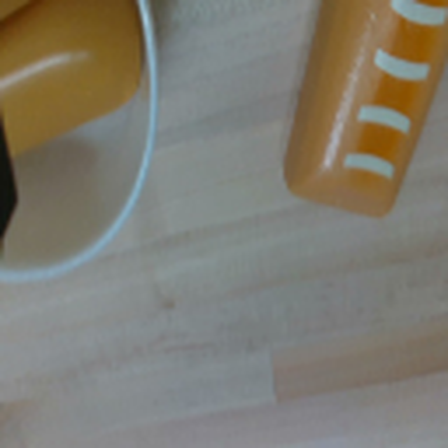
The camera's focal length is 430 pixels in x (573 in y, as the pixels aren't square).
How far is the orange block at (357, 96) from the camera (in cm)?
15.5
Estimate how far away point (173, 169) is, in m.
0.20
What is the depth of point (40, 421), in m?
0.28
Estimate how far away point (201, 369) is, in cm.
25.8
